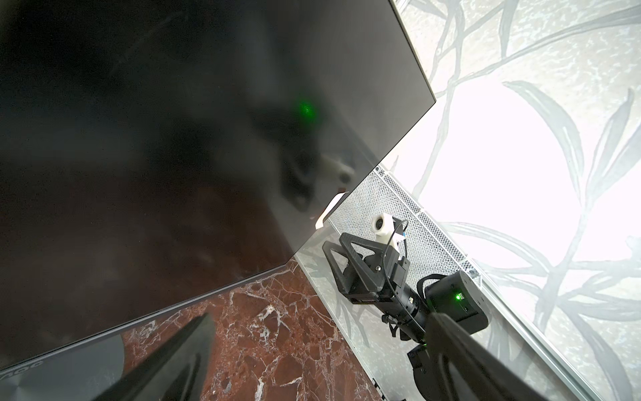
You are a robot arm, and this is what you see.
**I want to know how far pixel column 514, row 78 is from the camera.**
47.8 centimetres

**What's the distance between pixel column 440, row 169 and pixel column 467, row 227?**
14.5 centimetres

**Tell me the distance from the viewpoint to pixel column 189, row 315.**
44.3 centimetres

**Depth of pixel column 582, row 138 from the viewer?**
42.6 centimetres

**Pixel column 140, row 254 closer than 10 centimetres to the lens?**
No

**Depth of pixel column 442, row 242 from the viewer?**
53.3 centimetres

